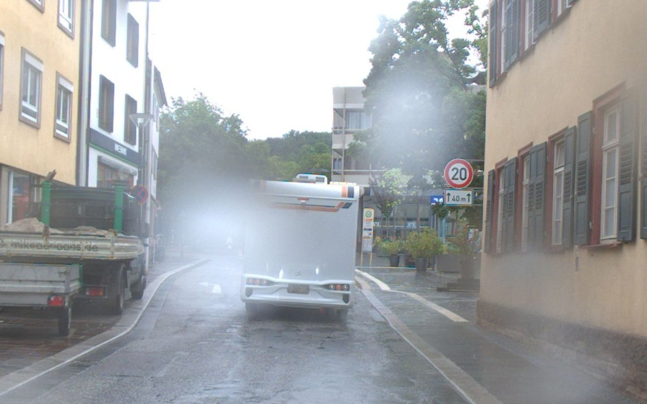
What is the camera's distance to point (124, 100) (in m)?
35.3

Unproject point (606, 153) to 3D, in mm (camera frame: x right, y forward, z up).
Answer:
(3340, 10466, 549)

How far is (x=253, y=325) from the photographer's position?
16.7m

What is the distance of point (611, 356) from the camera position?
31.6 ft

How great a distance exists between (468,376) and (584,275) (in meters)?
2.01

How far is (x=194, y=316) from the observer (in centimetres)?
1703

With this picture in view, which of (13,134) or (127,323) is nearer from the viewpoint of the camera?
(127,323)

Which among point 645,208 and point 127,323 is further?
point 127,323

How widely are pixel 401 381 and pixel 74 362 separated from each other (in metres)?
3.85

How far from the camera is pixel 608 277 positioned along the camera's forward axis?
393 inches

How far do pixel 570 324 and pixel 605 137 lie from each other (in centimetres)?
234

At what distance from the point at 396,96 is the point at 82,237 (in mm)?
13659

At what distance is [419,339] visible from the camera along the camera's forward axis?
1440cm

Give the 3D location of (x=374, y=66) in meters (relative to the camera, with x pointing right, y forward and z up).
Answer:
(1.44, 25.12, 3.64)

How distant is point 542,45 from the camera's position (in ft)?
44.4

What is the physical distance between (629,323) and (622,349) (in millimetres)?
277

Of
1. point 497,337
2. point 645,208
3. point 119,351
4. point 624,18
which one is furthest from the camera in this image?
point 497,337

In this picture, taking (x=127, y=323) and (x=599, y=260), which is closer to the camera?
(x=599, y=260)

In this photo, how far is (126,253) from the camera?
15.9 meters

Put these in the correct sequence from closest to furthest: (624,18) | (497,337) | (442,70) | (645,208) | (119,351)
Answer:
(645,208) < (624,18) < (119,351) < (497,337) < (442,70)

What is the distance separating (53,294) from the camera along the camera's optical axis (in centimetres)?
1211

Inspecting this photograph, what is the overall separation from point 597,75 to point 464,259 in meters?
19.9

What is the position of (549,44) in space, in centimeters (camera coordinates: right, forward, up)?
(333, 1311, 222)
